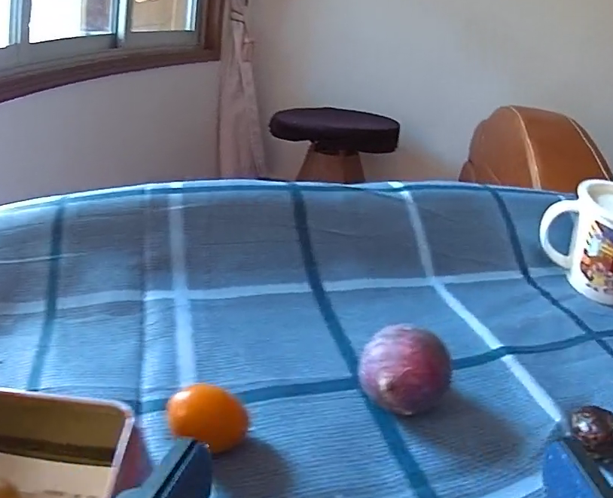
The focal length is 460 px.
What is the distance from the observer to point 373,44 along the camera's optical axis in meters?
2.299

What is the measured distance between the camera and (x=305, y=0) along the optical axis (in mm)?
2293

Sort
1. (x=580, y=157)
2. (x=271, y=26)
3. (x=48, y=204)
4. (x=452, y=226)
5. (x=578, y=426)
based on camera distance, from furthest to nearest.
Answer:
(x=271, y=26) → (x=580, y=157) → (x=452, y=226) → (x=48, y=204) → (x=578, y=426)

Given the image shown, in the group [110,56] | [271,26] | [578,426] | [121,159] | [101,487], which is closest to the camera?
[101,487]

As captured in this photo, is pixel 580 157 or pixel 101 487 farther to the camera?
pixel 580 157

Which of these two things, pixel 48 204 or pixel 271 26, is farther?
pixel 271 26

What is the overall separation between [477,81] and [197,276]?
2291 mm

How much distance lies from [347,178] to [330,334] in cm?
187.7

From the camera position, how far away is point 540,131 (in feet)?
4.214

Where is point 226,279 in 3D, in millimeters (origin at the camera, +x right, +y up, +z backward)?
(-62, -22, -354)

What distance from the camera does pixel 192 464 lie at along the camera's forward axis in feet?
0.338

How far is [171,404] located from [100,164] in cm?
158.2

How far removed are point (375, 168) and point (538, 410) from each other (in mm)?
2389

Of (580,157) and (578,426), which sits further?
(580,157)

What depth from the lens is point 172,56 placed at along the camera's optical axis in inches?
73.22

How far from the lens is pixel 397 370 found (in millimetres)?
230

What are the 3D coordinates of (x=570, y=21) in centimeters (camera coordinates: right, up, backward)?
(130.4, 126.2, -192.0)

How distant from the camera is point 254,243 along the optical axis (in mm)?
377

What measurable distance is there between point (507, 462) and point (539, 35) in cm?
244.2

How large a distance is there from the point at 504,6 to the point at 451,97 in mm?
597

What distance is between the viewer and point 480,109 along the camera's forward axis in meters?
2.269

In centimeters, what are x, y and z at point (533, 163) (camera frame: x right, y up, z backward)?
(64.5, 26.9, -120.9)

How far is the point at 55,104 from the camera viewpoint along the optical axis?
128.0cm
